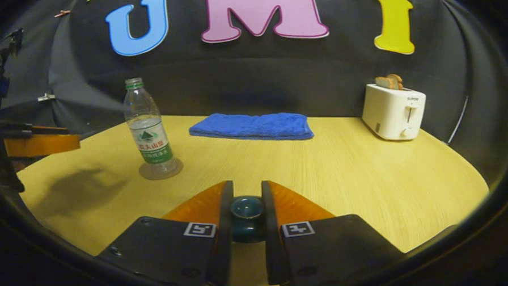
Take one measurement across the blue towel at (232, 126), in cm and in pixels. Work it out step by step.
Physical span ≈ 32.6 cm
Endpoints: (191, 127), (308, 126)
Apparent span = sqrt((308 - 191)^2 + (127 - 126)^2) = 117 px
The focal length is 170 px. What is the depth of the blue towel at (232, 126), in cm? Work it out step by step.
Distance from the camera = focal length * physical span / apparent span = 170 * 32.6 / 117 = 47.4 cm
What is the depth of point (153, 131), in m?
0.26
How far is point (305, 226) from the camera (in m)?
0.07
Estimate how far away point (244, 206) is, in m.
0.11
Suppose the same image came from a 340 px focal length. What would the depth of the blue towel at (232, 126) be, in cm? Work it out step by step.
Distance from the camera = focal length * physical span / apparent span = 340 * 32.6 / 117 = 94.7 cm
